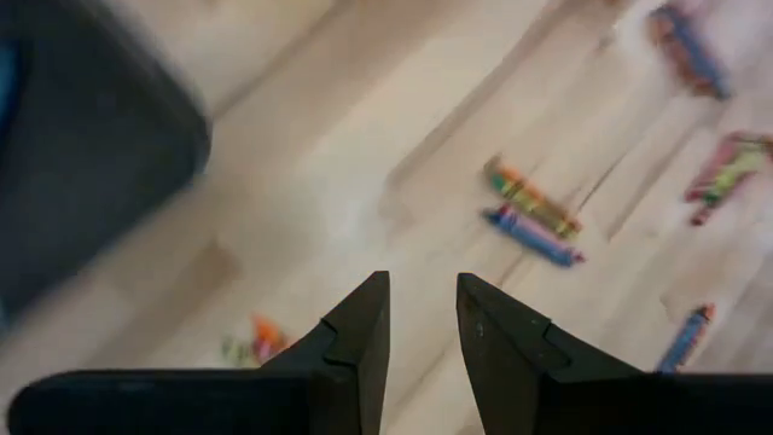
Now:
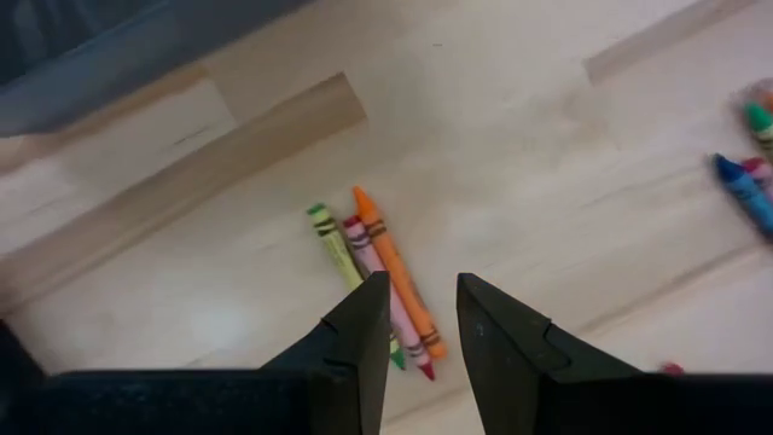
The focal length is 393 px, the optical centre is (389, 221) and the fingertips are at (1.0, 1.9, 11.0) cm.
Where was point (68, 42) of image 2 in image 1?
out of view
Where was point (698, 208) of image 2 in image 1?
[485, 244]
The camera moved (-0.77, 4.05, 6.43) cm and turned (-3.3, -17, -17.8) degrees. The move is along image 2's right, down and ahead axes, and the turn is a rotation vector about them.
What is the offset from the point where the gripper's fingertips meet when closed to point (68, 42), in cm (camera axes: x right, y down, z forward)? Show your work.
Match in image 1: out of view, so can't triangulate
Depth ≈ 16.2 cm
Right of the camera ≈ -13.5 cm
Down from the camera ≈ -7.5 cm
From the fingertips = (right, down, depth) - fingertips = (-13.5, -7.5, 16.2) - (1.0, 1.9, 11.0) = (-14.5, -9.4, 5.2) cm
Would the fingertips close on that exact spot? no
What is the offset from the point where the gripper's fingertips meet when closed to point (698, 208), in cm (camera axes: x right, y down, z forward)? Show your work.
Match in image 1: (485, 244)
Lens distortion: small
With the camera's turn undone = (485, 244) rotated by (3.3, 17, 17.8) degrees = (610, 274)
Disparity in x = 610 - 698 = -88 px
Pixels from centre = 610 - 389 = 221 px
Depth = (focal length * move right - pixels from centre * move ahead) / disparity = (393 * (-0.77) - 221 * 6.43) / (-88) = (-302.61 - 1421.03) / (-88) = -1723.64 / (-88) = 19.6 cm
Right of the camera ≈ 15.7 cm
Down from the camera ≈ -0.6 cm
From the fingertips = (right, down, depth) - fingertips = (15.7, -0.6, 19.6) - (1.0, 1.9, 11.0) = (14.7, -2.5, 8.6) cm
Would the fingertips close on that exact spot? no
